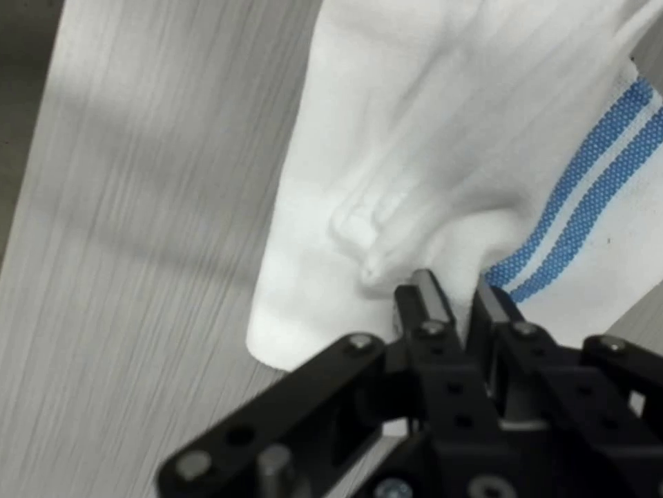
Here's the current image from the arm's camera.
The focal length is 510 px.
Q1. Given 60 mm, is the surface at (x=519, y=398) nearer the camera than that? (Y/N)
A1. N

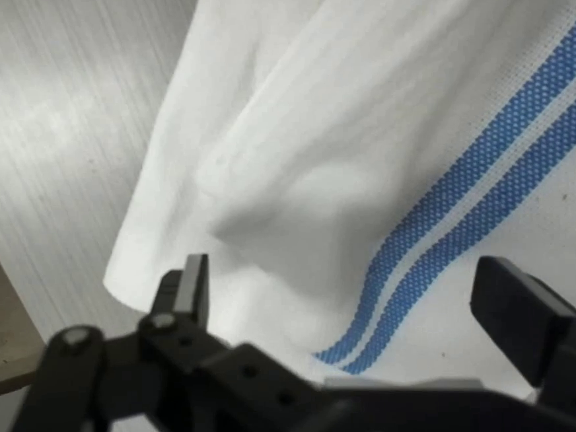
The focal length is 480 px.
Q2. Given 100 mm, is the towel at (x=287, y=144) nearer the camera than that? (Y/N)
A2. N

